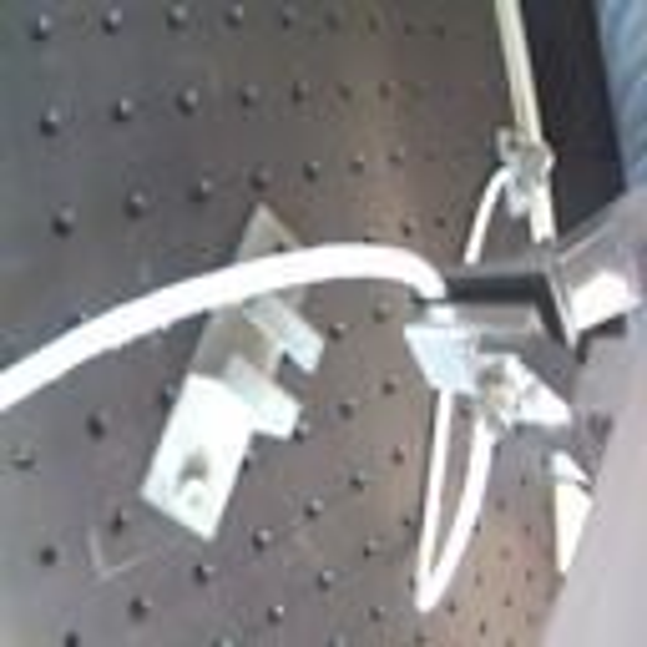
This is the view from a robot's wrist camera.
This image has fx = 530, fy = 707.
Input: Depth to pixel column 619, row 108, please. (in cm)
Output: 55.7 centimeters.
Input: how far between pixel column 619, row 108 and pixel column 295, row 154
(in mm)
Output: 531 millimeters.
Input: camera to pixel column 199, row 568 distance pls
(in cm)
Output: 18.2 centimeters.
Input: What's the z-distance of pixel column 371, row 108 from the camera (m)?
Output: 0.232 meters.
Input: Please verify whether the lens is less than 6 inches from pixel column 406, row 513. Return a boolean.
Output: False
